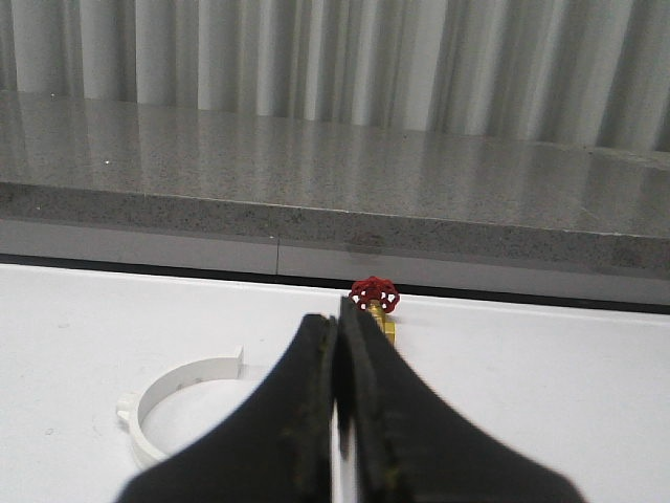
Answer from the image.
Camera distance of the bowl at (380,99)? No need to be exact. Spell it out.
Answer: no bowl in this image
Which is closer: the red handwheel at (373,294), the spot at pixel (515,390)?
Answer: the spot at pixel (515,390)
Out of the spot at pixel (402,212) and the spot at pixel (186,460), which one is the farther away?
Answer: the spot at pixel (402,212)
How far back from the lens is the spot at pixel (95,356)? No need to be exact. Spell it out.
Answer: four hundred forty millimetres
